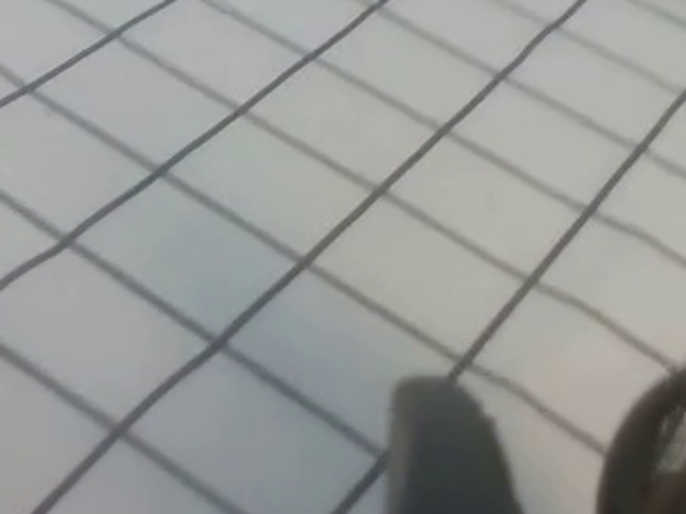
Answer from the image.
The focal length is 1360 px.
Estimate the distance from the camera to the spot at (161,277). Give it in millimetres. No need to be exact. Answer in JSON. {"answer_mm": 330}
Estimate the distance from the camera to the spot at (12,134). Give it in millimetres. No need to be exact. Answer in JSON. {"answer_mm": 354}
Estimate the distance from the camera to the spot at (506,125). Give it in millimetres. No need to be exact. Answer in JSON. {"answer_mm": 412}
